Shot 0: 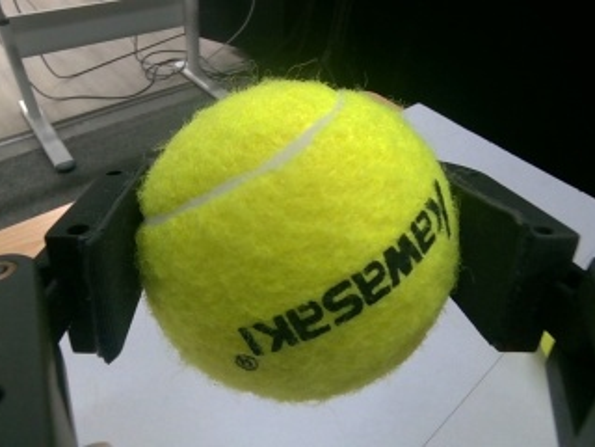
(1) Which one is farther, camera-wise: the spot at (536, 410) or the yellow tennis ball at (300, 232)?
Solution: As for the spot at (536, 410) and the yellow tennis ball at (300, 232), the farther away is the spot at (536, 410).
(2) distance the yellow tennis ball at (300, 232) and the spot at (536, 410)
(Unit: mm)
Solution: The yellow tennis ball at (300, 232) and the spot at (536, 410) are 344 mm apart.
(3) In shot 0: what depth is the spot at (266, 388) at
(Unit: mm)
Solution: The estimated depth of the spot at (266, 388) from the camera is 86 mm.
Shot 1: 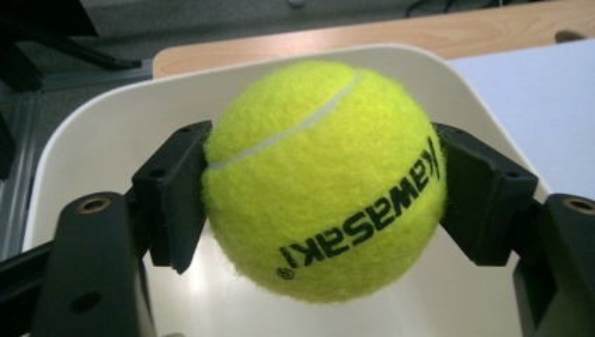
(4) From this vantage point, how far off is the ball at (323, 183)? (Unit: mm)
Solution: Seen from the camera, the ball at (323, 183) lies at a depth of 71 mm.
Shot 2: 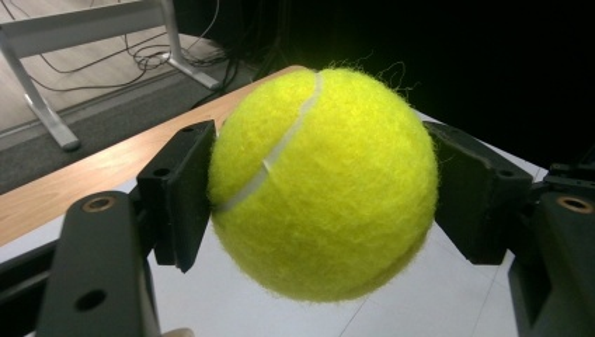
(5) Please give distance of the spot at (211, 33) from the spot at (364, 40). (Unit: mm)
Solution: The vector from the spot at (211, 33) to the spot at (364, 40) has a length of 1112 mm.
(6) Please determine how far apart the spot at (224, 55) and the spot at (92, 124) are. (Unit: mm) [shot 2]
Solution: A string stretched from the spot at (224, 55) to the spot at (92, 124) would measure 997 mm.
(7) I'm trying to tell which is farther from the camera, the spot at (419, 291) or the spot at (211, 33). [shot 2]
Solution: Between the spot at (419, 291) and the spot at (211, 33), the greater distance from the camera belongs to the spot at (211, 33).
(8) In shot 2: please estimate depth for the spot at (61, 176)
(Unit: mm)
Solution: In camera coordinates, the spot at (61, 176) has a depth of 398 mm.
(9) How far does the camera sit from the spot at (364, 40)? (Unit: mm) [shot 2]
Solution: Along the camera's viewing axis, the spot at (364, 40) is 1307 mm out.
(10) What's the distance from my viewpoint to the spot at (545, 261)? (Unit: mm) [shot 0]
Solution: Seen from the camera, the spot at (545, 261) lies at a depth of 82 mm.
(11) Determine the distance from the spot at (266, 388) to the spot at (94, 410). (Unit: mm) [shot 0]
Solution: The actual distance between the spot at (266, 388) and the spot at (94, 410) is close to 248 mm.
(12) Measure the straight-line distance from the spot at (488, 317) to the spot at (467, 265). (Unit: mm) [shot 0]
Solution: From the spot at (488, 317) to the spot at (467, 265) it is 13 mm.
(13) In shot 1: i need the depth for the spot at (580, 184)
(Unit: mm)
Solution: The estimated depth of the spot at (580, 184) from the camera is 287 mm.
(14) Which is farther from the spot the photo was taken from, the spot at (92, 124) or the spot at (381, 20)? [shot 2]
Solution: Checking the spot at (92, 124) against the spot at (381, 20), the farther from the camera turns out to be the spot at (92, 124).
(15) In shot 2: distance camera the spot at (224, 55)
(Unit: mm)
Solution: The depth of the spot at (224, 55) is 2130 mm.
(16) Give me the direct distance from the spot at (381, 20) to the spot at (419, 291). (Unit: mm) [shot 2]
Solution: The vector from the spot at (381, 20) to the spot at (419, 291) has a length of 1163 mm.
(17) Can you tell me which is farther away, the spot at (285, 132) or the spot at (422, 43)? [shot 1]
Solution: From the camera's viewpoint, the farther of the spot at (285, 132) and the spot at (422, 43) is the spot at (422, 43).
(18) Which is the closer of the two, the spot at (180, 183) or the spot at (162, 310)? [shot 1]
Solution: Of the spot at (180, 183) and the spot at (162, 310), nearest the camera position is the spot at (180, 183).
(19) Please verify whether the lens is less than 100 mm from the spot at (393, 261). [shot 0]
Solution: Yes.
